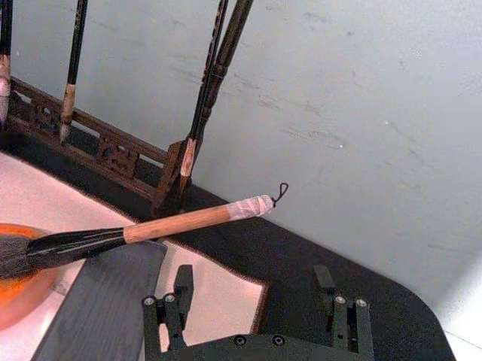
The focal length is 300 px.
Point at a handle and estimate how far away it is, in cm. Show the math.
Position in the image: (257, 206)
Edge pixels: (123, 234), (272, 203)
Apparent size = √((272 − 123)² + (234 − 203)²) = 152 px
Physical size ≈ 11.5 cm
Distance = focal length × physical size / apparent size = 300 × 11.5 / 152 = 22.7 cm
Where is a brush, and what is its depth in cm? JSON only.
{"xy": [24, 257], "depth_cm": 22.1}
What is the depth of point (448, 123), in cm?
36.7
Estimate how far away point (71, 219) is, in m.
0.324
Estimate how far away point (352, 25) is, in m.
0.358
